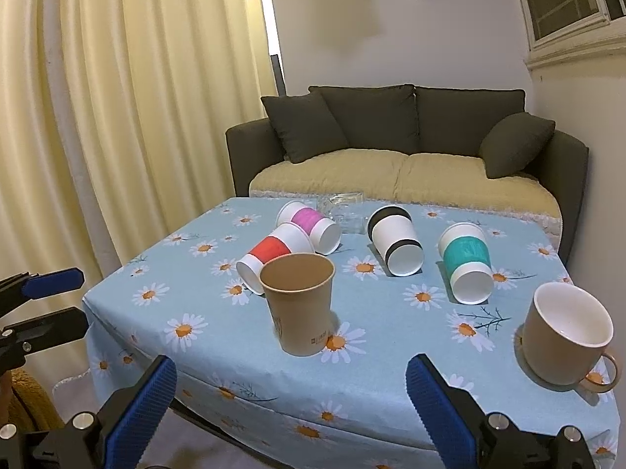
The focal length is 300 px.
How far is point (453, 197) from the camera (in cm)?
80.5
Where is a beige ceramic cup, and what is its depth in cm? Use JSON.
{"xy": [296, 280], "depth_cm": 30.7}
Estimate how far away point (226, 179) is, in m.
1.397
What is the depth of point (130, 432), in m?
0.072
